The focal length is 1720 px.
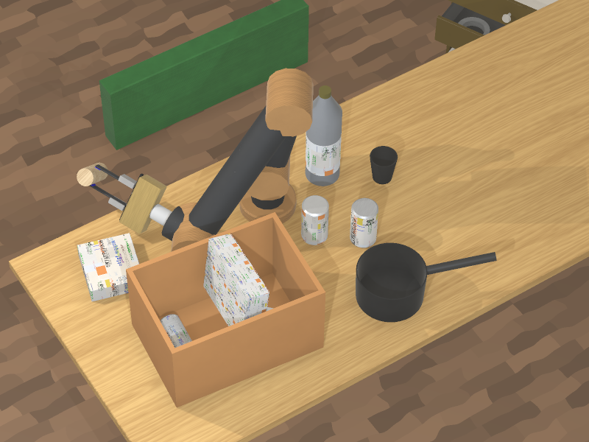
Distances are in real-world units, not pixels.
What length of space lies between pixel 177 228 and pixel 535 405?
1.363m

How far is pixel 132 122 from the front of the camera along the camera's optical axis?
5503mm

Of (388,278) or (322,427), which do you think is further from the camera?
(322,427)

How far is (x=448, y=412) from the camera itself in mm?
4946

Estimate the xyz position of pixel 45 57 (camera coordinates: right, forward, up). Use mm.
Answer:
(-842, 5814, 554)

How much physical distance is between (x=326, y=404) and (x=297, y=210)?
848 millimetres

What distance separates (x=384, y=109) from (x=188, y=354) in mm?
1046

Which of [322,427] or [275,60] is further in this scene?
[275,60]

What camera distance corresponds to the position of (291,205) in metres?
4.289

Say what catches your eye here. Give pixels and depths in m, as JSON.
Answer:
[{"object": "box", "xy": [107, 265], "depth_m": 4.158}, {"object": "cylinder", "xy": [90, 174], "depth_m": 4.210}]

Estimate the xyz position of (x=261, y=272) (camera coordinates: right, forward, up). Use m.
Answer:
(-0.081, 4.172, -0.124)

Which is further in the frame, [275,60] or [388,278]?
[275,60]

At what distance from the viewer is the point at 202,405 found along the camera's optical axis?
3.963 meters

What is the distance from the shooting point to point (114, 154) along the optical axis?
18.197 feet

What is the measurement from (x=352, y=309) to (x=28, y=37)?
7.193 feet

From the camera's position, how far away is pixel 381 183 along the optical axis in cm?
437.9

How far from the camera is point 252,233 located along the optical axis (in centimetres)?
403.8

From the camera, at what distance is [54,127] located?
5618 millimetres
